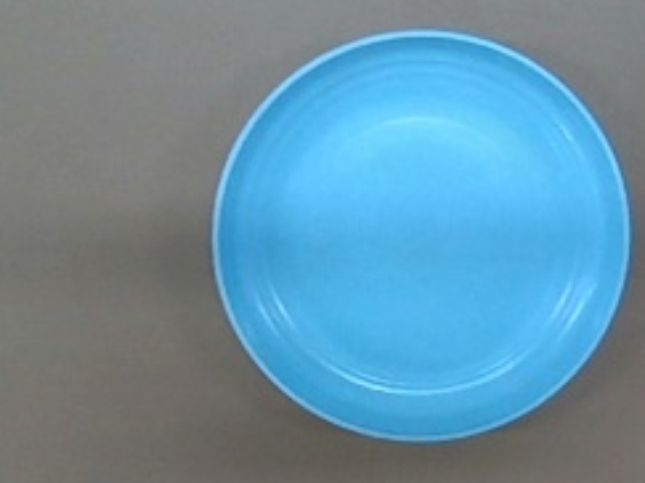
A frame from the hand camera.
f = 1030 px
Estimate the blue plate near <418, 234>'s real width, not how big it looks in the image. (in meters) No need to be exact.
0.20m
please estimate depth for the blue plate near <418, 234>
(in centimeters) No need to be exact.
50cm
